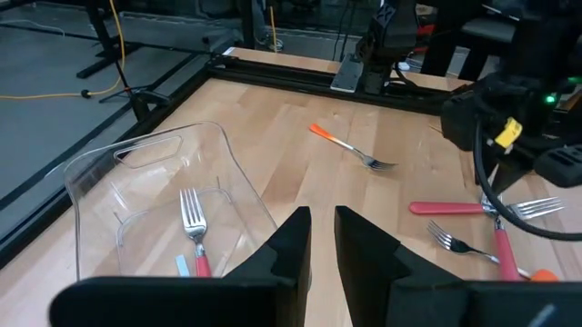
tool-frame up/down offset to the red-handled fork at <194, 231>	Down by 14.3 cm.
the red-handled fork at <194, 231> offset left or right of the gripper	Left by 13.3 cm.
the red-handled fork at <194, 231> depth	36.2 cm.
